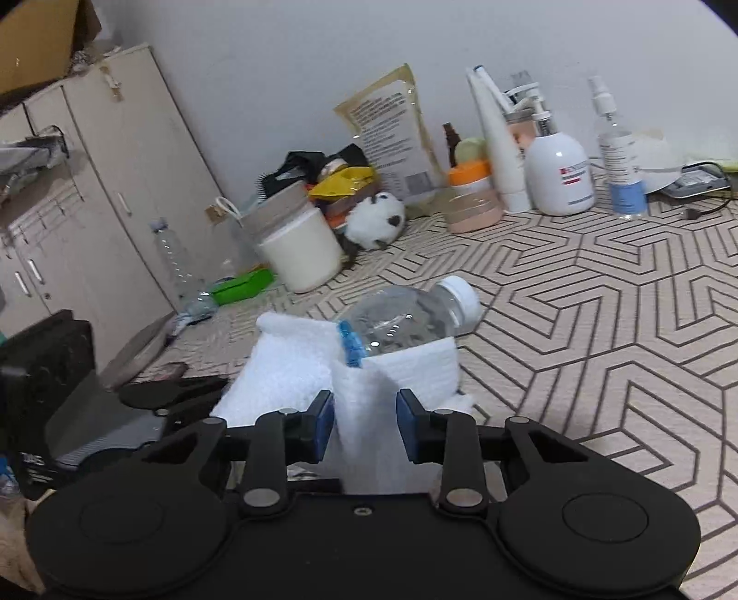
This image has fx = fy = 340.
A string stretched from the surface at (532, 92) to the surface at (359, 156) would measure thirty-nine centimetres.
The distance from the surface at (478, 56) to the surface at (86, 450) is sixty-three centimetres.
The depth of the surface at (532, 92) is twenty-six centimetres.
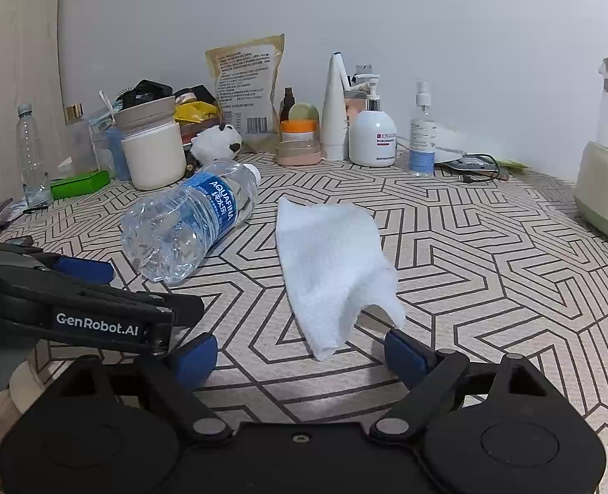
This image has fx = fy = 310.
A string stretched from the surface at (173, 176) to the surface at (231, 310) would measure thirty-three centimetres.
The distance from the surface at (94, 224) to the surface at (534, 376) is forty-three centimetres.
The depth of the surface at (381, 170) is forty-three centimetres.
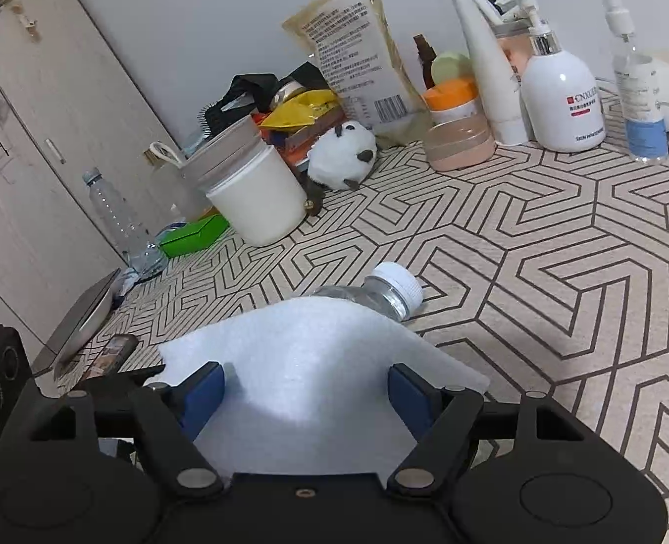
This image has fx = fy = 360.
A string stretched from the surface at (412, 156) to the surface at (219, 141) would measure twenty-two centimetres.
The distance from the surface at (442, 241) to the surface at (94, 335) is fifty-four centimetres.
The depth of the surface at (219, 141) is thirty-three centimetres.
